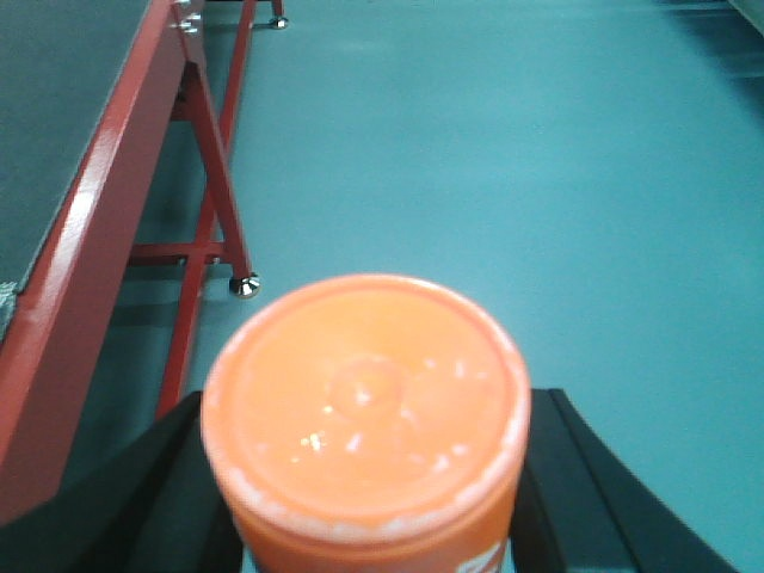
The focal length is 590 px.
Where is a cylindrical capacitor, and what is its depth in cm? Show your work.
Position in the image: (367, 407)
Edge pixels: (201, 423), (529, 423)
Size in pixels = 529 - 201 = 328 px
Actual size ≈ 5.3 cm
Depth = focal length × actual size / size in pixels = 590 × 5.3 / 328 = 9.5 cm
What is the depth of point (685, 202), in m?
1.66
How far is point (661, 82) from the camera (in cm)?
207.9
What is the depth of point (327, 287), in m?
0.12
